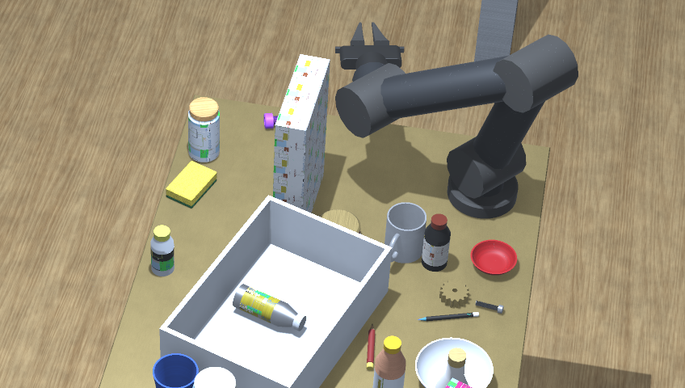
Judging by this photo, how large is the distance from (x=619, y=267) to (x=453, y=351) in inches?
72.15

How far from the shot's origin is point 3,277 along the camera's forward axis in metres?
4.92

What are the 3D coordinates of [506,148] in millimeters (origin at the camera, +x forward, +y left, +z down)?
(3694, -308, -85)

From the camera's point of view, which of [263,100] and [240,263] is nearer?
[240,263]

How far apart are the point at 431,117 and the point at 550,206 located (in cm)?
44.4

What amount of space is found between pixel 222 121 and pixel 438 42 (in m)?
1.74

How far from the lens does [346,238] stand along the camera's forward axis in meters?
3.63

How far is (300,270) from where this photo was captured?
3706mm

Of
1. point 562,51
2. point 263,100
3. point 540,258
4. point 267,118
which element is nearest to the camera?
point 562,51

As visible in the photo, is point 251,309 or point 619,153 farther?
point 619,153

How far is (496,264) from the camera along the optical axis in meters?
3.74

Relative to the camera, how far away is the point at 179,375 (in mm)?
3463

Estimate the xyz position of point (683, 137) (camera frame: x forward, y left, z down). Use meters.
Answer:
(5.397, -0.933, -0.156)

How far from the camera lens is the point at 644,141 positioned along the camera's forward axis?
537.6cm

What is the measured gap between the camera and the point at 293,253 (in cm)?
373.5

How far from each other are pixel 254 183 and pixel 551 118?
1.74 meters

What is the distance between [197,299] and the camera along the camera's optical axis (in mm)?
3523
